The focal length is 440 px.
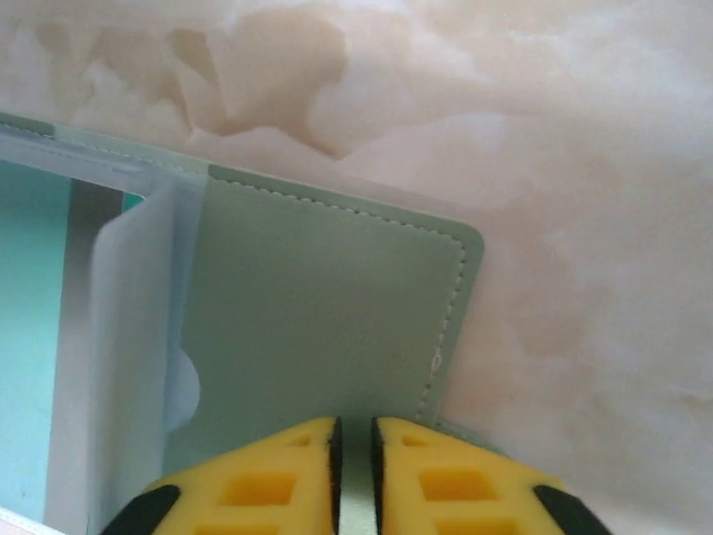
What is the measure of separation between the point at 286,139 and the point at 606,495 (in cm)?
9.8

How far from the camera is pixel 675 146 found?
7.6 centimetres

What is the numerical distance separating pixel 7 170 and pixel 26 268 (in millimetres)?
24

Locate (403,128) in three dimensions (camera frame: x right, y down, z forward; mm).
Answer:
(9, -27, 86)

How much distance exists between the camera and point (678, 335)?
80mm

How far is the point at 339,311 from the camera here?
0.093 meters

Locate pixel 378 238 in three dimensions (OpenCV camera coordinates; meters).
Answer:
(0.004, -0.006, 0.089)

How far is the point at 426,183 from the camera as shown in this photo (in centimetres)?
8.7

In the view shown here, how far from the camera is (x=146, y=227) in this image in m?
0.091

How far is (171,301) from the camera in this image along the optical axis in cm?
10.1

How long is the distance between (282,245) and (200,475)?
0.046 metres

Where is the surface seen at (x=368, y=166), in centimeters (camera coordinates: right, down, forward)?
(0.2, -2.0, 8.9)

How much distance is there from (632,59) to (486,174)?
0.099 feet

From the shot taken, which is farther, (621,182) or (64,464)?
(64,464)

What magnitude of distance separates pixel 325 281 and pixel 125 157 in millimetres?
55

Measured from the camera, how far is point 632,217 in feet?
0.259

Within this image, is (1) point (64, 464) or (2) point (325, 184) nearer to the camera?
(2) point (325, 184)

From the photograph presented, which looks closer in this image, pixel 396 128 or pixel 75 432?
pixel 396 128

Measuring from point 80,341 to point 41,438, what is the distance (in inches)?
1.20

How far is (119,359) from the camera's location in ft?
0.302

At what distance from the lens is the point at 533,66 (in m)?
0.079
